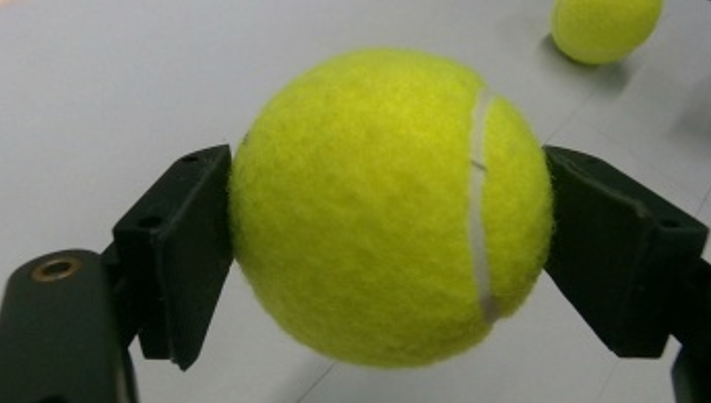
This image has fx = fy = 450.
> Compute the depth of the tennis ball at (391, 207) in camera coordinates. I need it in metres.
About 0.063m.
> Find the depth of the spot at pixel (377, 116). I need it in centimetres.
About 6.5cm.
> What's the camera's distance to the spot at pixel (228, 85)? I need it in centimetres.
About 26.6cm.
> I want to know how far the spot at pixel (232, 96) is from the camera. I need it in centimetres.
About 26.2cm.
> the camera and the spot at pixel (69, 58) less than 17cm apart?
No.
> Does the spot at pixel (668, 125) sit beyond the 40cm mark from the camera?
No.
